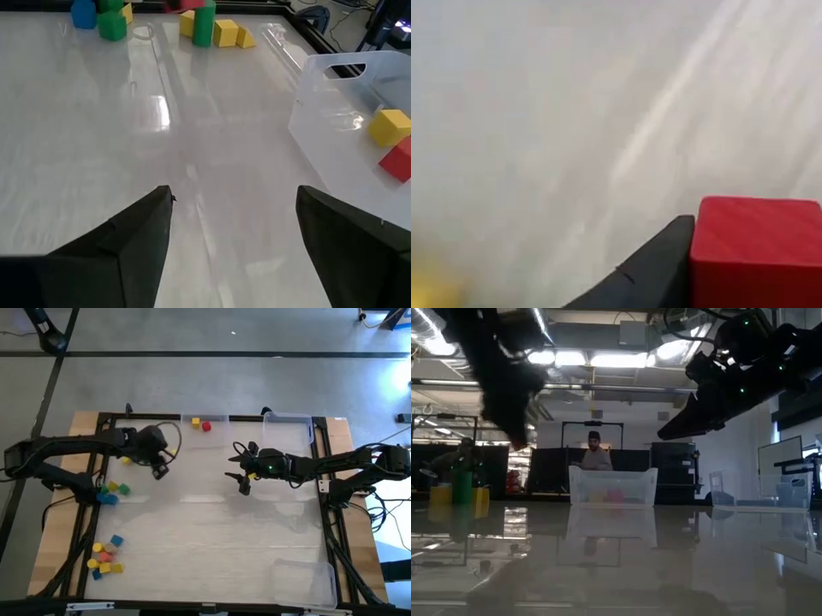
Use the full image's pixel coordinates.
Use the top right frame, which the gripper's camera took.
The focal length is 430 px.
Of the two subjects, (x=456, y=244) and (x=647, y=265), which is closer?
(x=647, y=265)

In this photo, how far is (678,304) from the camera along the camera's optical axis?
0.077m

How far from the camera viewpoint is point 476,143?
0.223m

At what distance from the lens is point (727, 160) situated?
202mm

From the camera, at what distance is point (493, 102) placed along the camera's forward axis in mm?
225

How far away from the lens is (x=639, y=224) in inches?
8.08

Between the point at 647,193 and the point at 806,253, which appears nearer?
the point at 806,253

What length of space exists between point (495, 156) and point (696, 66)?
0.346 ft

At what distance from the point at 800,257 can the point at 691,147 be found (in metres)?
0.132

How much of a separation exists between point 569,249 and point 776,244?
0.466 feet

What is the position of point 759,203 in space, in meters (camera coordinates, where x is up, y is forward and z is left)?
(-0.011, 0.096, -0.033)

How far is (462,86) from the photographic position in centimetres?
22.8

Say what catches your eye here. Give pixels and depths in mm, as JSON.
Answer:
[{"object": "red cube", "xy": [759, 284], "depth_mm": 77}]

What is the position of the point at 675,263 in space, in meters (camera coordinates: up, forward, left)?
(-0.020, 0.078, -0.011)

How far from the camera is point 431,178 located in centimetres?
22.5

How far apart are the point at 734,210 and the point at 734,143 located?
113 millimetres

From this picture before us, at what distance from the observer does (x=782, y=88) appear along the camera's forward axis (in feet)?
0.661

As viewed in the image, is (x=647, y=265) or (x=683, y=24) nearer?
(x=647, y=265)
